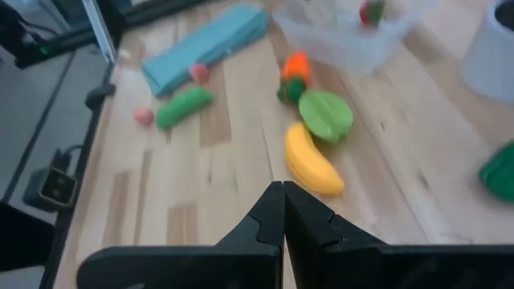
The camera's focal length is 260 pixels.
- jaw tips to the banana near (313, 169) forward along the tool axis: 14.2 centimetres
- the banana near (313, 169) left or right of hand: Right
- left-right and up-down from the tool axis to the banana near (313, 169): Right: 4.4 centimetres and down: 5.9 centimetres
